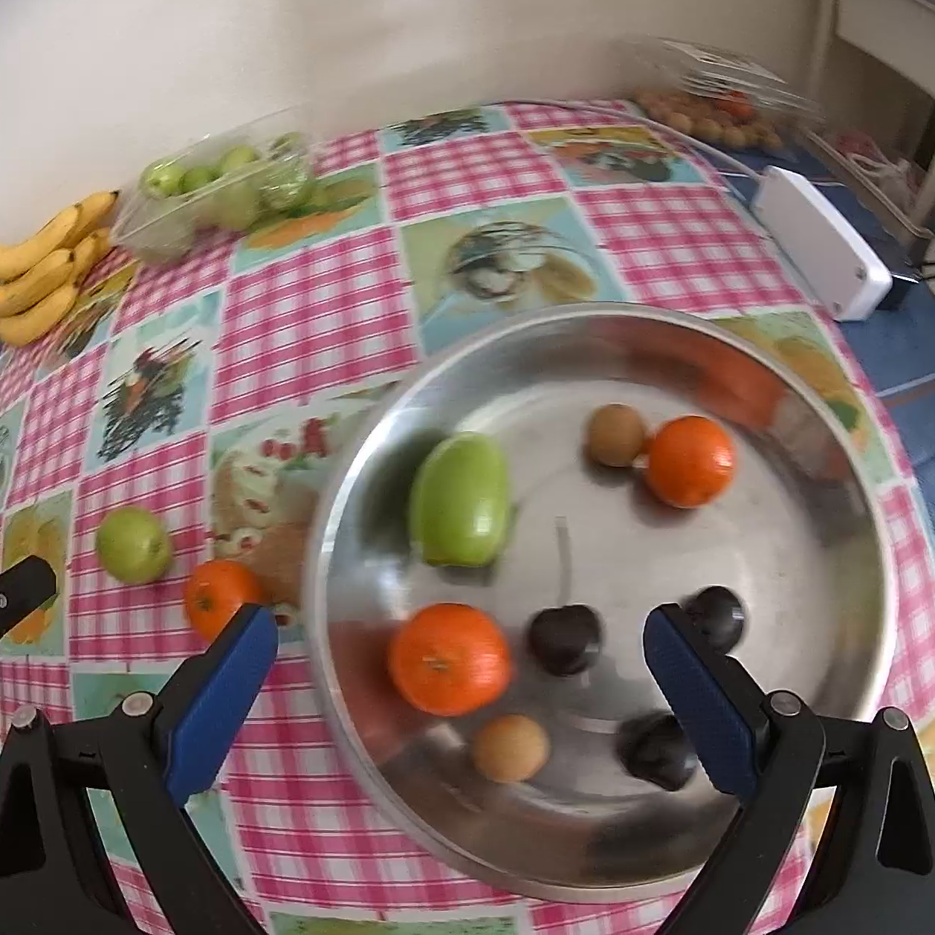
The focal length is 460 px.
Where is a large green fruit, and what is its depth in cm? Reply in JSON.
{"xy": [460, 501], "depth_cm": 15.7}
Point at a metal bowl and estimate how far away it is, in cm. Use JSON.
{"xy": [832, 490], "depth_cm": 14.7}
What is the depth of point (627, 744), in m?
0.144
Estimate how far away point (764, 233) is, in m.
0.232
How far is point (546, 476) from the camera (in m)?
0.190
